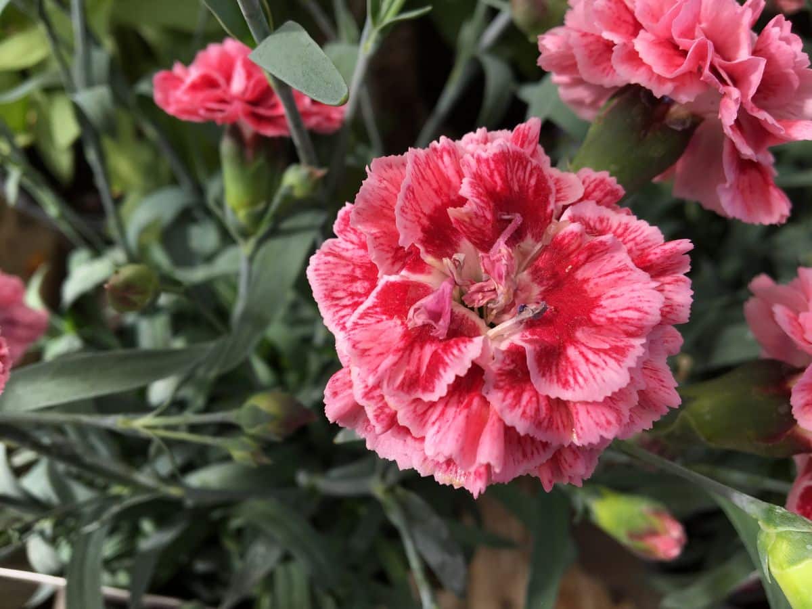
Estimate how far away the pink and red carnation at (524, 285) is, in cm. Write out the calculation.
Endpoints: (313, 292), (693, 292)
True span ≈ 5.2 cm
Apparent span = 693 - 313 = 380 px
Focal length ≈ 740 px
Depth = focal length * true span / apparent span = 740 * 5.2 / 380 = 10.1 cm
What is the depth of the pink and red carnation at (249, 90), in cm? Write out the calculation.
Endpoints: (153, 75), (345, 112)
True span ≈ 3.7 cm
Apparent span = sqrt((345 - 153)^2 + (112 - 75)^2) = 196 px
Depth = focal length * true span / apparent span = 740 * 3.7 / 196 = 14.0 cm
